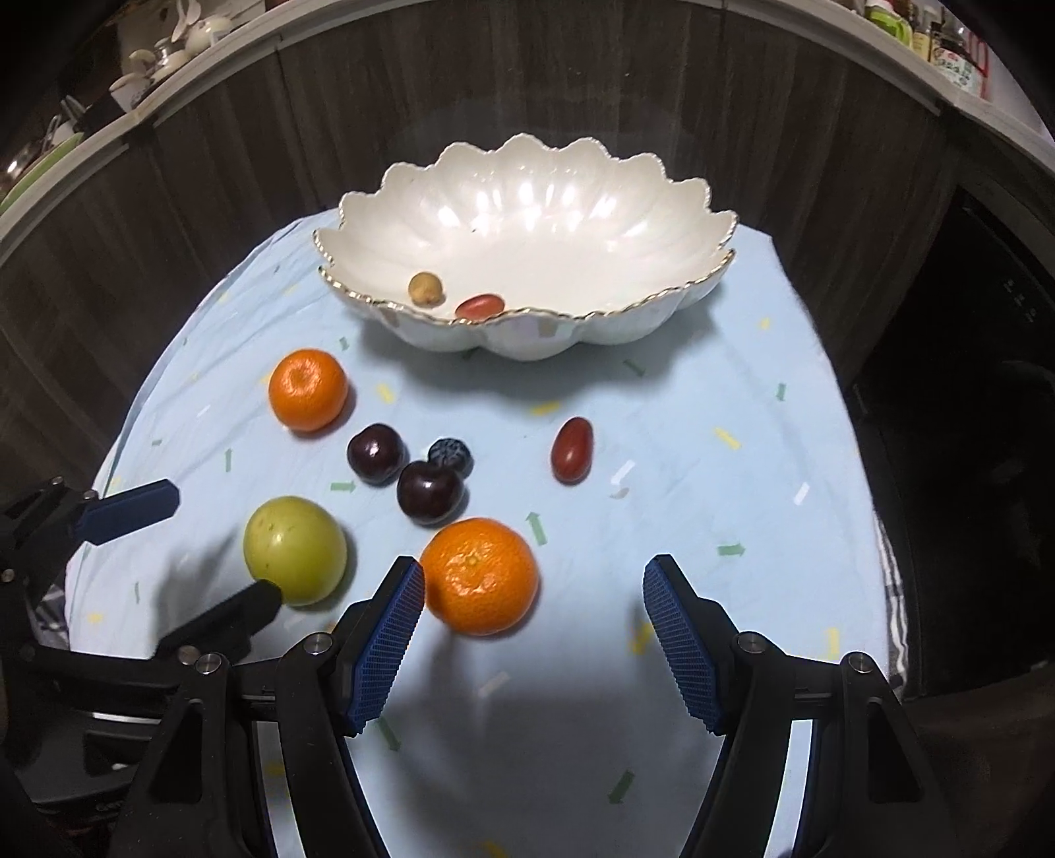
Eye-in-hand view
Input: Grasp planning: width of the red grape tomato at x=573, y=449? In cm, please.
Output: 1.9 cm
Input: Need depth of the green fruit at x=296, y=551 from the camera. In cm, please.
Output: 13.8 cm
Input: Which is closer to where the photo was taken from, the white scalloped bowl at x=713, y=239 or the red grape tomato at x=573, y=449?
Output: the red grape tomato
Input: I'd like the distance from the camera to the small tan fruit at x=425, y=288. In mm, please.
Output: 241 mm
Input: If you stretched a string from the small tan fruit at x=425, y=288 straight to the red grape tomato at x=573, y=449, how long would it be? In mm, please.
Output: 148 mm
